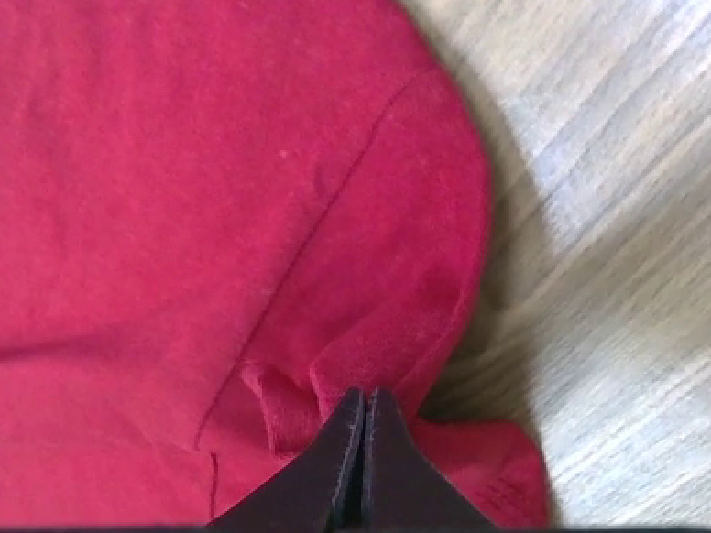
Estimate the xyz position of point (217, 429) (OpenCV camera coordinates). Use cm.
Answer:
(-4.5, 5.4, 23.7)

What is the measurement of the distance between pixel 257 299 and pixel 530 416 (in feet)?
0.286

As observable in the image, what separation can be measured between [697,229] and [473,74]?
2.41 inches

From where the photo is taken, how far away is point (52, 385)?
27.0 cm

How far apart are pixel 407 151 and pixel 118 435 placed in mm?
158

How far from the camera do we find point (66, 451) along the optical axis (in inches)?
11.14

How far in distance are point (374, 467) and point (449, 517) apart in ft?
0.066

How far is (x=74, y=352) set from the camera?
10.36 inches

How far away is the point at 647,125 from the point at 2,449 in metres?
0.281

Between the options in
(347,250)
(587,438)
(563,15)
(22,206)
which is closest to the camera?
(563,15)

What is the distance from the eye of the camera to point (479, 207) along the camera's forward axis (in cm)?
17.3

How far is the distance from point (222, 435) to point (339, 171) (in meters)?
0.100

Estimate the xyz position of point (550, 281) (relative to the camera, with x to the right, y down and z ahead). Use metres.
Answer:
(0.047, 0.004, 0.172)

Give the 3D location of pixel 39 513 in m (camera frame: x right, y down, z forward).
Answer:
(-0.134, 0.106, 0.307)

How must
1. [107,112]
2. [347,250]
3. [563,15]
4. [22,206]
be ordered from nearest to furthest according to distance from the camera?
1. [563,15]
2. [347,250]
3. [107,112]
4. [22,206]

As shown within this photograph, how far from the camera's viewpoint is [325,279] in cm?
20.5

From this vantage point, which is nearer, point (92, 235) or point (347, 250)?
point (347, 250)

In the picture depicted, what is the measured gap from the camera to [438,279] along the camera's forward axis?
185 mm

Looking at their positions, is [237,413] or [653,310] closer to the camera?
[653,310]

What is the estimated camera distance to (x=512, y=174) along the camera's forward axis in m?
0.170

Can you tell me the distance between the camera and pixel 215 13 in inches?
7.75

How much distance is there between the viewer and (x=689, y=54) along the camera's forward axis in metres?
0.145

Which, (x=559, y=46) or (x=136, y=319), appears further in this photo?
(x=136, y=319)
